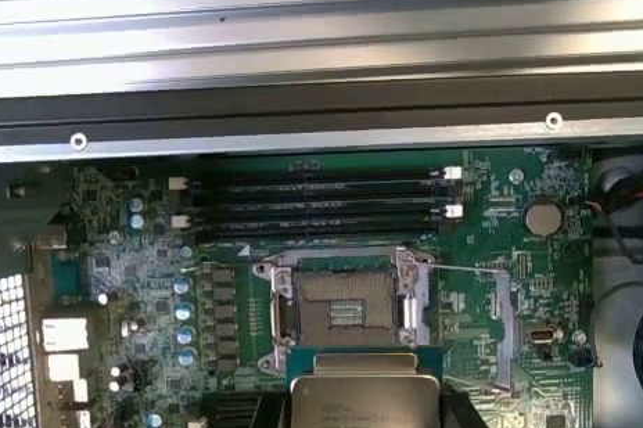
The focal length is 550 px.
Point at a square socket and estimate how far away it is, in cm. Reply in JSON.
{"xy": [344, 306], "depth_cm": 30.9}
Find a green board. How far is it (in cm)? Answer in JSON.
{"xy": [505, 247], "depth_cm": 31.3}
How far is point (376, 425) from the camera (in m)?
0.14
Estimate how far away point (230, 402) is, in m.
0.32
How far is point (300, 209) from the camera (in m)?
0.31
